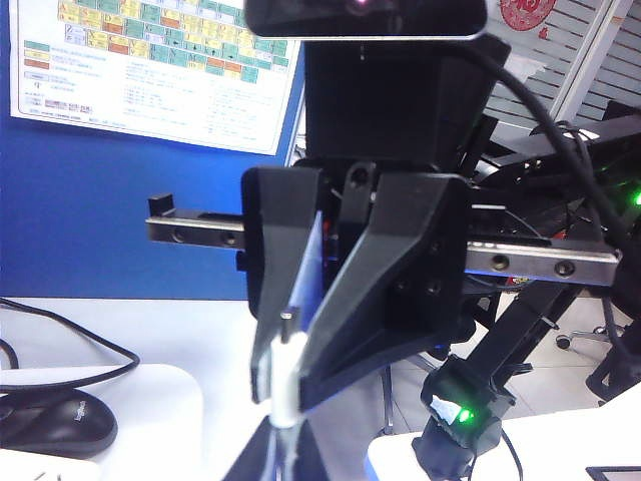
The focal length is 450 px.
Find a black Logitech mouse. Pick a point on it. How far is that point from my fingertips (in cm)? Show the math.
Where the fingertips would meet: pixel (284, 423), depth: about 9.5 cm
Black Logitech mouse: pixel (67, 423), depth: about 35.9 cm
Ahead = object depth - fingertip depth = 35.9 - 9.5 = 26.4 cm
Right of the fingertips: about -19.6 cm
Down from the fingertips: about 10.5 cm
Distance = sqrt(ahead^2 + right^2 + down^2) = sqrt(26.4^2 + (-19.6)^2 + 10.5^2) = 34.5 cm
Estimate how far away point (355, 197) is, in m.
0.16
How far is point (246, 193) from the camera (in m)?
0.15
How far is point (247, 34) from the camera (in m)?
0.42
